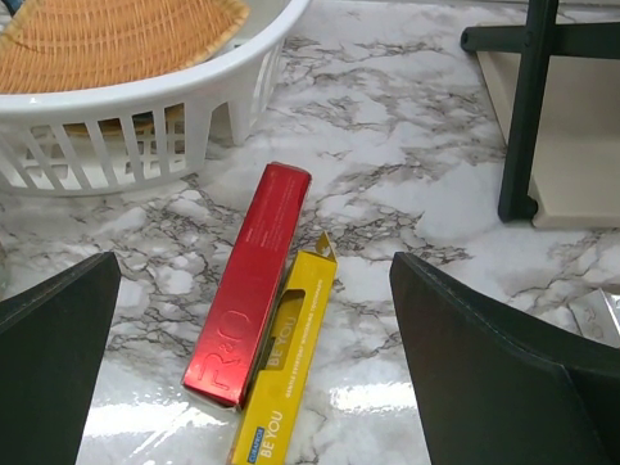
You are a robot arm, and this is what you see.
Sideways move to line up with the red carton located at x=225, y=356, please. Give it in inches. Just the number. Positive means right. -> -1.0
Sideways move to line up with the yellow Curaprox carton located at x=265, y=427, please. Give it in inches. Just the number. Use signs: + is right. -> 0.1
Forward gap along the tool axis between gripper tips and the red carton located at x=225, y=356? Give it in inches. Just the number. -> 2.2
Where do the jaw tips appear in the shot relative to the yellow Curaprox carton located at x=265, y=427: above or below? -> above
